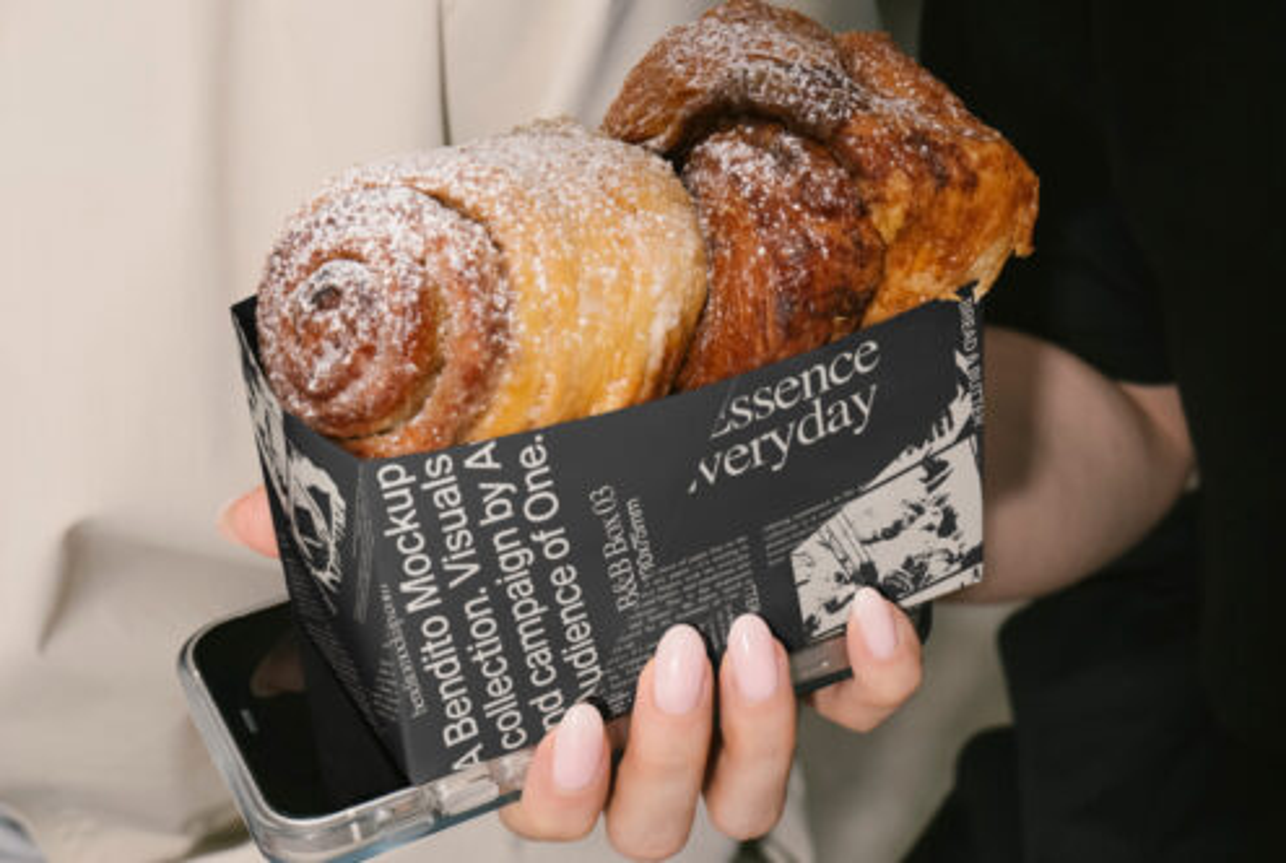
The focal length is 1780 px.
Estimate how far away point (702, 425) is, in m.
0.340
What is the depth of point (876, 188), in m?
0.353
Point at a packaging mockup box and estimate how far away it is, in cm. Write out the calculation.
Position in the image: (624, 531)
Opposite edges: (297, 619), (978, 443)
Size in pixels = sqrt((978 - 297)**2 + (619 - 443)**2) = 703 px
True size ~ 13.8 cm
Distance = focal length * true size / size in pixels = 1780 * 13.8 / 703 = 34.9 cm
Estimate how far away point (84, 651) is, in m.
0.467
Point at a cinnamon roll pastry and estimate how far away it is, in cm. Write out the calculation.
Position in the image: (481, 289)
Opposite edges: (263, 347), (700, 237)
Size in pixels = sqrt((700 - 263)**2 + (347 - 237)**2) = 451 px
True size ~ 8.3 cm
Distance = focal length * true size / size in pixels = 1780 * 8.3 / 451 = 32.8 cm
